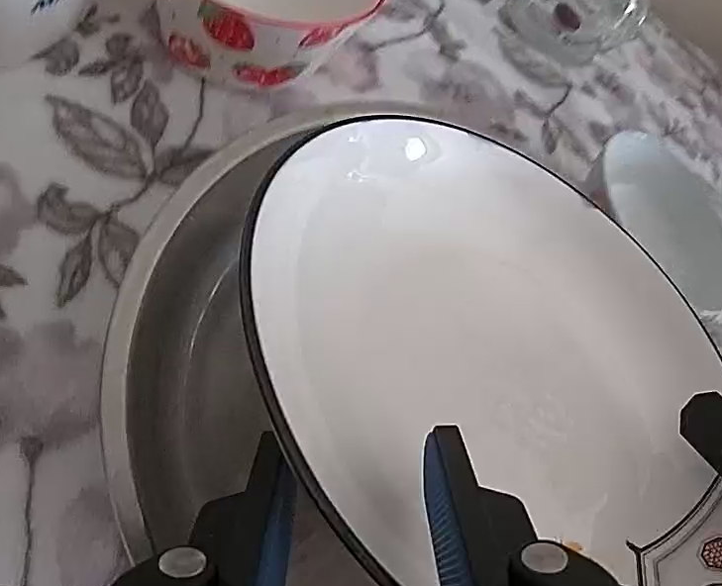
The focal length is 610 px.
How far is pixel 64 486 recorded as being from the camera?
177 mm

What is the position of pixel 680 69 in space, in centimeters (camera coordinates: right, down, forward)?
(32.5, -22.6, 52.7)

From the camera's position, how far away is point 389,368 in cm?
14.9

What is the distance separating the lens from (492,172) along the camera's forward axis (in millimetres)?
189

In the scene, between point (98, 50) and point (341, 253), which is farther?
point (98, 50)

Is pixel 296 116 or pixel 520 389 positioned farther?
pixel 296 116

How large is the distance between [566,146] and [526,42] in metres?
0.094

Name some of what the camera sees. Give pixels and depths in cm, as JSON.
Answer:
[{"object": "steel basin", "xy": [198, 363], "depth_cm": 16.0}, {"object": "pale blue bowl", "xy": [669, 220], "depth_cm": 33.5}]

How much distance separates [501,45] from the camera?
1.263ft

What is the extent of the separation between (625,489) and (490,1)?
14.24 inches

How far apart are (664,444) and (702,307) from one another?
0.467 ft

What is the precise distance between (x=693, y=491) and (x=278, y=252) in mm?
150

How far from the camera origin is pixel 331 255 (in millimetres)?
145

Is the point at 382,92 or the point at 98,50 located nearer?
the point at 98,50

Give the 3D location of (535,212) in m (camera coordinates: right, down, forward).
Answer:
(0.058, -0.027, 0.195)

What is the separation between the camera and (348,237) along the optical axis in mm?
150

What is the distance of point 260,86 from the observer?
0.890 ft

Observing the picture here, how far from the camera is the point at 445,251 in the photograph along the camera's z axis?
0.171 m
